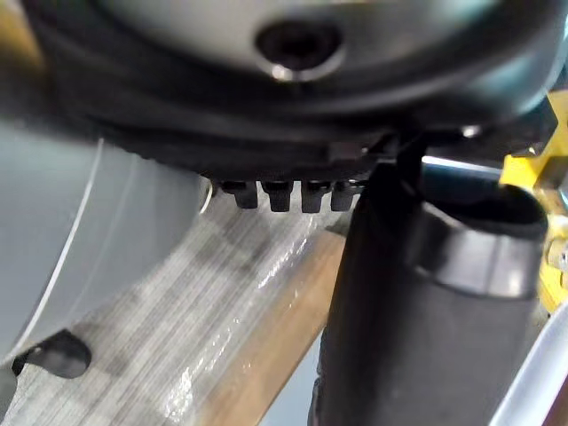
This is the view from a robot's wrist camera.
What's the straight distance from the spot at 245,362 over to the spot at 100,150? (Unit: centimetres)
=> Just about 64.1 centimetres.
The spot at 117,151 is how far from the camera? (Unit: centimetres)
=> Approximately 8.4 centimetres.
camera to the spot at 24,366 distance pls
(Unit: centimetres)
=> Around 49.8 centimetres.
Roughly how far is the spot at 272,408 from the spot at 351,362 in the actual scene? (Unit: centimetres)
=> They're about 51.3 centimetres apart.
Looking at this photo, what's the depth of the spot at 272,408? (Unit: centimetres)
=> Somewhere near 47.9 centimetres.
